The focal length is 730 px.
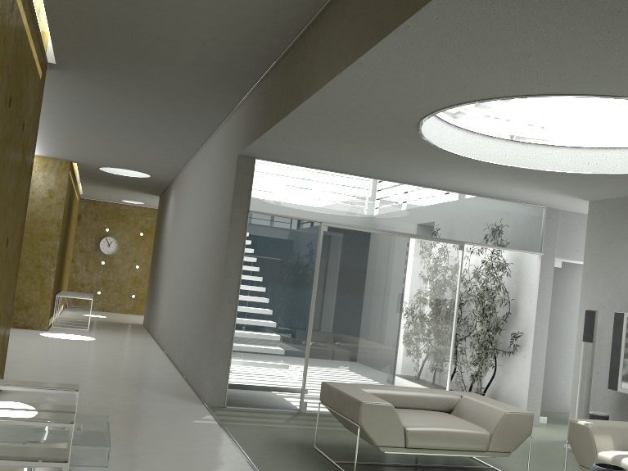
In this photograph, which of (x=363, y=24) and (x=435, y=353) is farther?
(x=435, y=353)

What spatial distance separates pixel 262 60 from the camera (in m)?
6.45

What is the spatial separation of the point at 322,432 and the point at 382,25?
4.29 meters

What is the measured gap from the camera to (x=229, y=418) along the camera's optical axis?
7.14 m

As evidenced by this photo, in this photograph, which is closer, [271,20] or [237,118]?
[271,20]

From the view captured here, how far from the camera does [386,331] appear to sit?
8.25 m

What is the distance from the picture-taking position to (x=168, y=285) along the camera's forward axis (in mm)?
13523

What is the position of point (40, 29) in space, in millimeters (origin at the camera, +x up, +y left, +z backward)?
(1847, 2447, -6630)

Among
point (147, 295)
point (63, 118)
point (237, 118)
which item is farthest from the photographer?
point (147, 295)

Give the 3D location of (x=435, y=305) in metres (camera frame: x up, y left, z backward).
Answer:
(-0.82, -1.43, -8.44)

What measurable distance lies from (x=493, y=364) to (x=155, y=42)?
5.82 meters

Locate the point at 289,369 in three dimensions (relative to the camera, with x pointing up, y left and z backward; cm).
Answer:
(-147, 27, -795)

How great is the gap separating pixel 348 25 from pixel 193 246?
6.55m

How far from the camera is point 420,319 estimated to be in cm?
838

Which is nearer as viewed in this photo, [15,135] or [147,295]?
[15,135]

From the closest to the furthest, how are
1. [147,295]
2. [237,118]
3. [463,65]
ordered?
1. [463,65]
2. [237,118]
3. [147,295]

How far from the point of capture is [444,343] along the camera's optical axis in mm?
8450

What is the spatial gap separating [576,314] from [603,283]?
1618 millimetres

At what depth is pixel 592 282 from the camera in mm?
7916

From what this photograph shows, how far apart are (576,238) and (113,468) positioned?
6.46 m

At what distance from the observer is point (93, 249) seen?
71.8ft

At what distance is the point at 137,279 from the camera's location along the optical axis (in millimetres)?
22219

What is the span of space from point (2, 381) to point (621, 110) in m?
4.65
